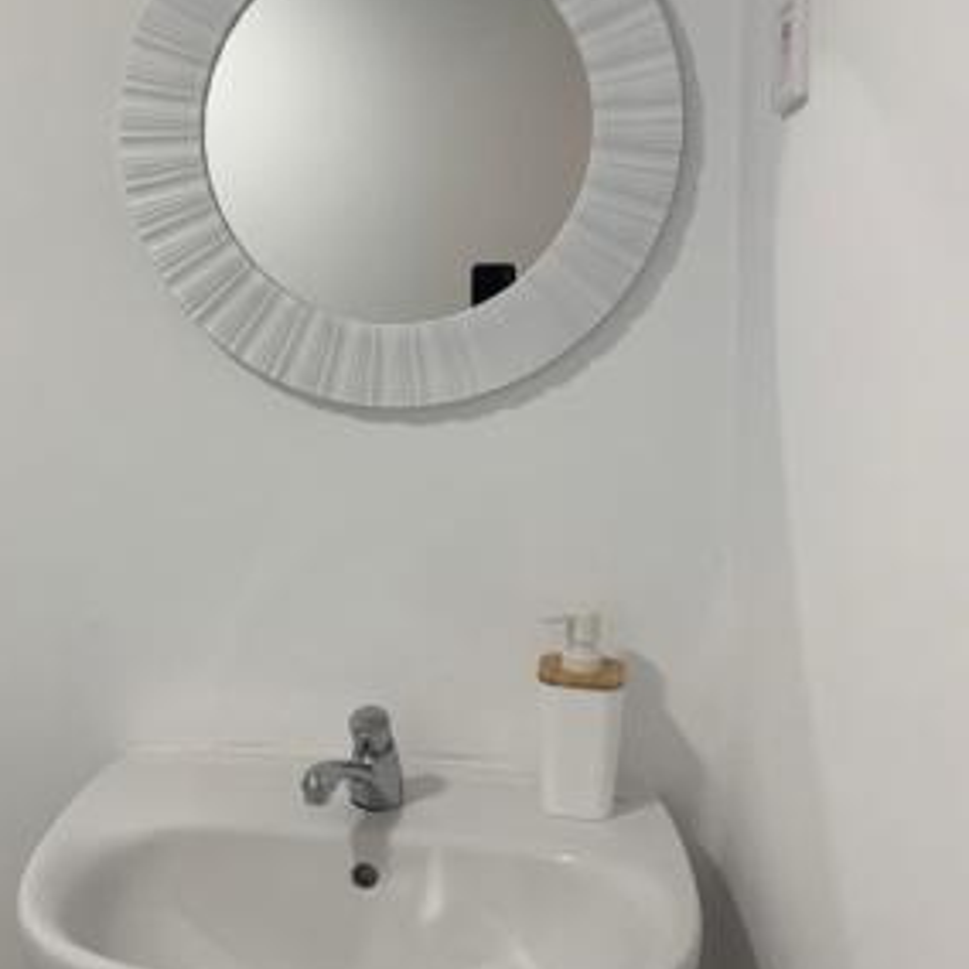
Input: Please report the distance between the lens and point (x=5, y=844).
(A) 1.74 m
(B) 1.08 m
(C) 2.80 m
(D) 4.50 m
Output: (A)
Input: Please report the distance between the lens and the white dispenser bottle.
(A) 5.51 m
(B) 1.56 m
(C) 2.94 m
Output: (B)
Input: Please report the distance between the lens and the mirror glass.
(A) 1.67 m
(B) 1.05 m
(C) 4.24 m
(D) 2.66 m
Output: (A)
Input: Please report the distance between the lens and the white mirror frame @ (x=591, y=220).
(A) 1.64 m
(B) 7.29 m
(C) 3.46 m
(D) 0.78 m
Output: (A)
